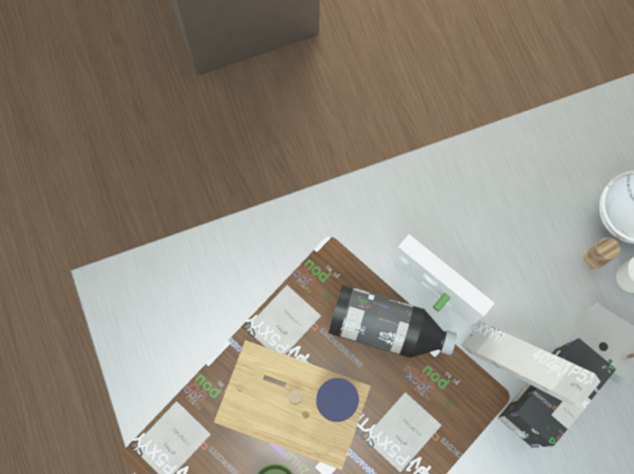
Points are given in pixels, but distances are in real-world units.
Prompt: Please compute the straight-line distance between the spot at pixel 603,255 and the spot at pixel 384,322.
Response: 30.3 cm

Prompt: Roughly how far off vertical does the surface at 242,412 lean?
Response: 90°

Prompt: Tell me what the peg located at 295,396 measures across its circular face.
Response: 1.8 cm

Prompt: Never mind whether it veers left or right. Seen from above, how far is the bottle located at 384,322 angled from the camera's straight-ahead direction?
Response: 76°

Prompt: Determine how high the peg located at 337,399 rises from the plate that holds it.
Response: 2.7 cm

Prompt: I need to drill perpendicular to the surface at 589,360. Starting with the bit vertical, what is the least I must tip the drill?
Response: 0°

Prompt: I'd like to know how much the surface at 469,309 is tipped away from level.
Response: 89°

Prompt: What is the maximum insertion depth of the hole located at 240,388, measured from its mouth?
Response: 0.5 cm

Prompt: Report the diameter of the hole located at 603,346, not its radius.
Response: 1.2 cm

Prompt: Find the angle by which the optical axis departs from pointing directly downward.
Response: 15°

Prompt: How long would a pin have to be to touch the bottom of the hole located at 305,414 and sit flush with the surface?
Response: 0.7 cm

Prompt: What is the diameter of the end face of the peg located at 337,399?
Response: 5.5 cm

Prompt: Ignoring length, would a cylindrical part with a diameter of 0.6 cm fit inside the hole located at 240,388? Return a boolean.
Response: true

